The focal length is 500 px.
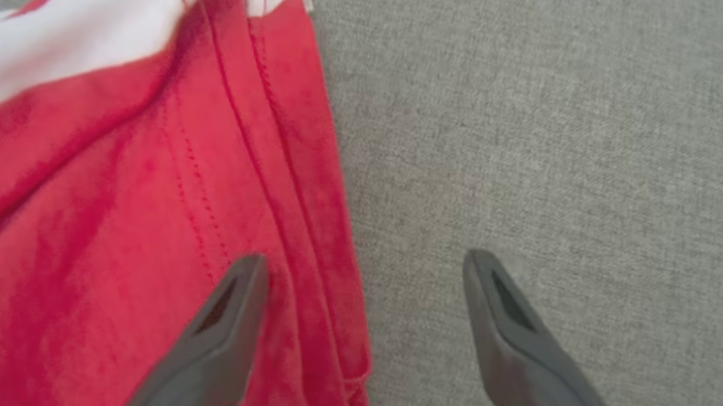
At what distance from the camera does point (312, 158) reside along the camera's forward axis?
137 mm

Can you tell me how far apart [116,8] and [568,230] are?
0.129 m

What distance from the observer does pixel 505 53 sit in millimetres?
148

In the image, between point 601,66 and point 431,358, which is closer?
point 431,358

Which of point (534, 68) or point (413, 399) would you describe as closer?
point (413, 399)

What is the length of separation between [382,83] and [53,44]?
84 mm

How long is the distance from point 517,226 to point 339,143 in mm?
53

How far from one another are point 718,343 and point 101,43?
0.175 m

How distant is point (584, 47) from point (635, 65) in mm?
16

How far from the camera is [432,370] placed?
0.117 m

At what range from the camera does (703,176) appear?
0.437ft

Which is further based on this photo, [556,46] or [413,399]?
[556,46]

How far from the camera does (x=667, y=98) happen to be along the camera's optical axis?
0.142 metres

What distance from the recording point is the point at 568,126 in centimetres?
13.9

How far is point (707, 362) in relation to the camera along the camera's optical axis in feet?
0.382

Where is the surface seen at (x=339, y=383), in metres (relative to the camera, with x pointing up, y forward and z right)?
(-0.043, 0.113, -0.005)

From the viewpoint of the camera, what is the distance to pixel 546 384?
0.234 feet

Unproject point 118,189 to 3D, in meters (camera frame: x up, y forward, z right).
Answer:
(0.003, 0.128, -0.061)

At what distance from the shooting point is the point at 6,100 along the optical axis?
0.418 feet

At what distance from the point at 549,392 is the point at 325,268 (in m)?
0.068

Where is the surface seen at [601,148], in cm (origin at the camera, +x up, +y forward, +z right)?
(1.5, 13.6, 6.7)
